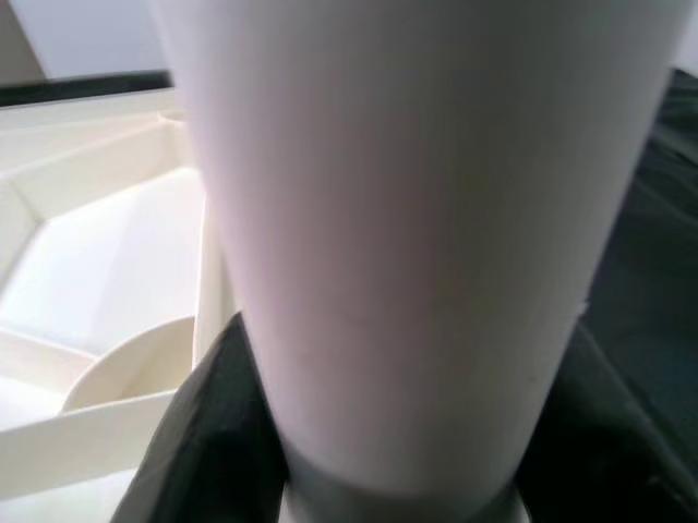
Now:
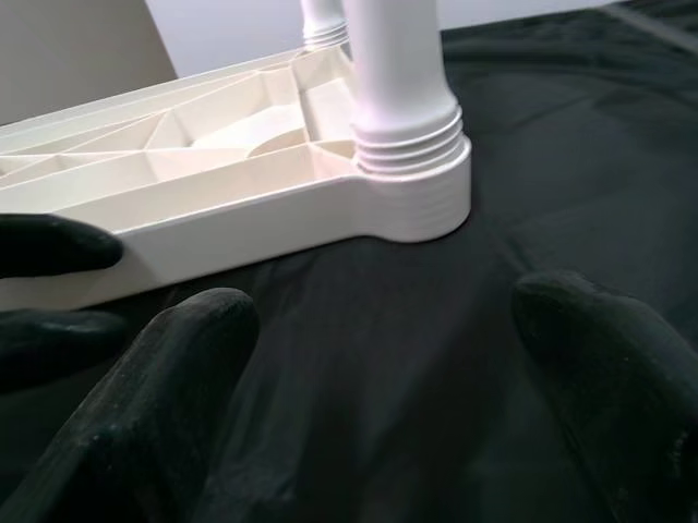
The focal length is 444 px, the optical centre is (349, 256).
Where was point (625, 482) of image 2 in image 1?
on the gripper
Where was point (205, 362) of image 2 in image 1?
on the gripper
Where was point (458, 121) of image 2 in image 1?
moved
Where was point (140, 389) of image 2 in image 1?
on the gripper
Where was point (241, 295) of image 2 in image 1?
on the gripper
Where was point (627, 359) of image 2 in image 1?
on the gripper
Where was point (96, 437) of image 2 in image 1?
on the gripper
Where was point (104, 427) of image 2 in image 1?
on the gripper
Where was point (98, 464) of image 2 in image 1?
on the gripper
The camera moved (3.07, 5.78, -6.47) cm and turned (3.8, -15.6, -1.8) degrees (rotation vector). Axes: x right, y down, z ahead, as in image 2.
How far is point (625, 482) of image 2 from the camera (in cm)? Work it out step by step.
Match in image 1: it moves with the camera, so can't triangulate
Estimated depth ≈ 6.8 cm
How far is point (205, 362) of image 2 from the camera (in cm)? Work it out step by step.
Match in image 1: it moves with the camera, so can't triangulate
Estimated depth ≈ 7.4 cm
